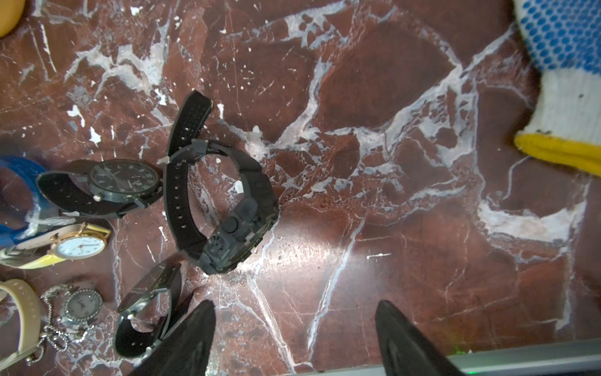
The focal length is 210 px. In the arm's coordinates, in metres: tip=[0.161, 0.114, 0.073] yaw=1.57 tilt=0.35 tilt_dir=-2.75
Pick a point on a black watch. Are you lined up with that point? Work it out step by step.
Black watch: pixel (134, 343)
Where the gripper would land: (307, 246)
Offset right in the image ≈ -0.137 m
Offset up in the image ≈ -0.077 m
Image right, in the arm's axes = (cos(yaw), sin(yaw)) = (cos(1.57), sin(1.57)) = (0.001, 1.000)
Image up, in the arm's axes = (-sin(yaw), cos(yaw)) = (-1.000, 0.001)
Move = offset right × image right + offset up × image up = -0.137 × (0.001, 1.000) + (-0.077) × (-1.000, 0.001) = (0.077, -0.137) m
New position = tip + move = (0.161, 0.114) + (0.077, -0.137) = (0.238, -0.023) m
Length of the move = √(0.077² + (-0.137)²) = 0.157 m
Lined up (within 0.02 m)? 0.157 ≥ 0.02, so no
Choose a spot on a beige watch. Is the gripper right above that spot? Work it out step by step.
Beige watch: pixel (78, 242)
Where the gripper would land: (307, 246)
Offset right in the image ≈ -0.178 m
Offset up in the image ≈ 0.001 m
Image right, in the arm's axes = (cos(yaw), sin(yaw)) = (cos(1.57), sin(1.57)) = (0.001, 1.000)
Image up, in the arm's axes = (-sin(yaw), cos(yaw)) = (-1.000, 0.001)
Move = offset right × image right + offset up × image up = -0.178 × (0.001, 1.000) + 0.001 × (-1.000, 0.001) = (-0.001, -0.178) m
New position = tip + move = (0.161, 0.114) + (-0.001, -0.178) = (0.160, -0.064) m
Length of the move = √((-0.001)² + (-0.178)²) = 0.178 m
Lined up (within 0.02 m)? 0.178 ≥ 0.02, so no
